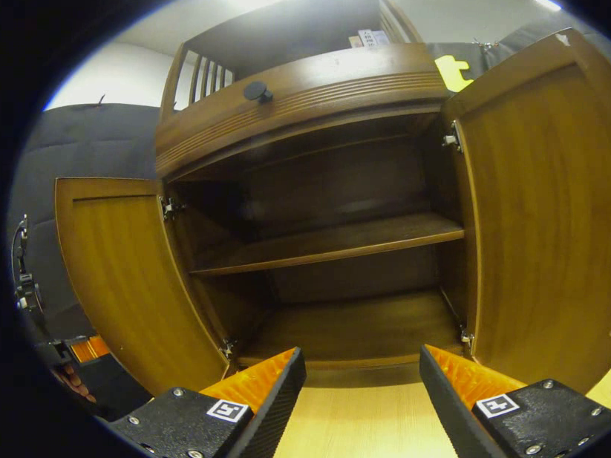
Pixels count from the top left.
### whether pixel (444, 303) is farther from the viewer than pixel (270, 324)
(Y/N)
N

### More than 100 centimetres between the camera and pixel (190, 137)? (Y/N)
N

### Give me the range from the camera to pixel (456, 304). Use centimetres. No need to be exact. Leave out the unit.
44

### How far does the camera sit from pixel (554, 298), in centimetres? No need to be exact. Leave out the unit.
11

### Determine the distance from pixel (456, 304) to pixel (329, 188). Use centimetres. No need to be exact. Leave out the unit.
49

